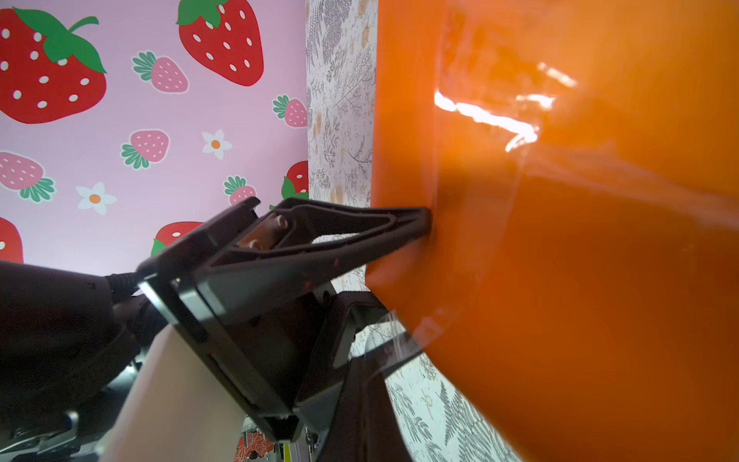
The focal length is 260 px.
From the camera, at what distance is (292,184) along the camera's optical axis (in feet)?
2.312

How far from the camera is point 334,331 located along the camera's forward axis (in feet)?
0.435

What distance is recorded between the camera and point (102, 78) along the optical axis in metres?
0.516

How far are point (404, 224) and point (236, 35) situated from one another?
0.710 m

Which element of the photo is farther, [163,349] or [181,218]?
[181,218]

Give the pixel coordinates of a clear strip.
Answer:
(399, 340)

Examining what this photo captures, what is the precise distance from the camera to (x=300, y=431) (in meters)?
0.123

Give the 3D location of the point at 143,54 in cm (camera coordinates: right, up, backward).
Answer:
(-45.9, 32.9, -53.4)

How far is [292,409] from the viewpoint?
0.351 feet

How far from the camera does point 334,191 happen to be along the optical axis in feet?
1.514

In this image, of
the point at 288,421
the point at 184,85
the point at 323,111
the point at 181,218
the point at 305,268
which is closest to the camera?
the point at 305,268

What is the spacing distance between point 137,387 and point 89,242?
0.711m

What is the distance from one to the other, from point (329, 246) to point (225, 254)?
39mm

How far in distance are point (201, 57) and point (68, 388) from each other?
66.0 centimetres

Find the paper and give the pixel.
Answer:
(599, 280)

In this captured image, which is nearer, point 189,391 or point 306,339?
point 189,391

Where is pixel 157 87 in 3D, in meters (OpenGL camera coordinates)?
(-0.445, 0.274, -0.553)

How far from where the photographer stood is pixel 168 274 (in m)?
0.094

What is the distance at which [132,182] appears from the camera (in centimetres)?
56.7
